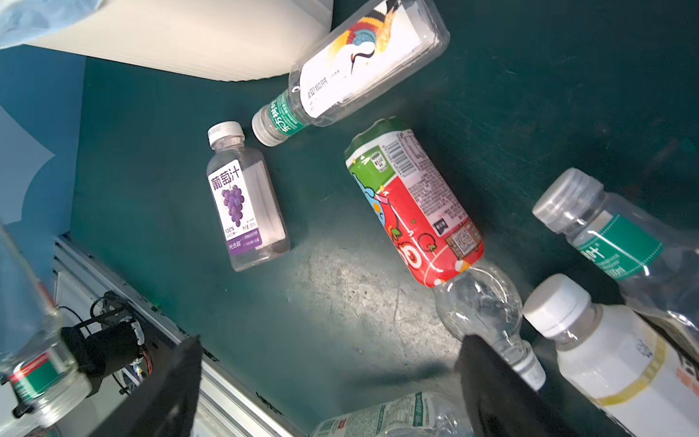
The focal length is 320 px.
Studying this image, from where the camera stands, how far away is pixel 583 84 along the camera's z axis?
242 millimetres

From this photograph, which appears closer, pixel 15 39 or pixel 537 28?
pixel 15 39

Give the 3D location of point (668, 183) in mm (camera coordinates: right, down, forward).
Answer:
(215, -24, 235)

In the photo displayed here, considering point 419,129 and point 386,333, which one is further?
point 386,333

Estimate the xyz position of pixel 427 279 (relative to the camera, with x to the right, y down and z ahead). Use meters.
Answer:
(0.057, 0.041, 0.254)

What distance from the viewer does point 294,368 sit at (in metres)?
0.391

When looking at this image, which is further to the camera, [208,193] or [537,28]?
[208,193]

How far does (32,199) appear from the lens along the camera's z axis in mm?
583

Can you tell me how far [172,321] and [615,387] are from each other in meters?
0.514

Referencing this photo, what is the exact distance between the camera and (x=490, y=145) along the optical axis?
0.891ft

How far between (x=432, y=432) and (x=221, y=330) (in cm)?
29.0

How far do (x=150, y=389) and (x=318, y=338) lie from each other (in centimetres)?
30.8

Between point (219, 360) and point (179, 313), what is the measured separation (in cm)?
9.5

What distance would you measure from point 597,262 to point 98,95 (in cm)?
70.6

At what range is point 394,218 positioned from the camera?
0.254m

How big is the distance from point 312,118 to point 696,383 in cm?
29.1

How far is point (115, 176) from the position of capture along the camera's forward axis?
1.678 feet

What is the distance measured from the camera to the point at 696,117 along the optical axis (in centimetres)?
22.4

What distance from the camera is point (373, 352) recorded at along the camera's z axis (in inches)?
13.54

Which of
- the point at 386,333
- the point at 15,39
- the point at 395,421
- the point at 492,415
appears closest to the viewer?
the point at 492,415

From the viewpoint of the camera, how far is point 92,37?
0.589 feet

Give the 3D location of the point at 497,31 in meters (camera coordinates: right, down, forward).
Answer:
(0.119, -0.142, 0.257)

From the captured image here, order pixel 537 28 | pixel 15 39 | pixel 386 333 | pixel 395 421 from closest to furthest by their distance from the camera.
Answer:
pixel 15 39
pixel 537 28
pixel 395 421
pixel 386 333
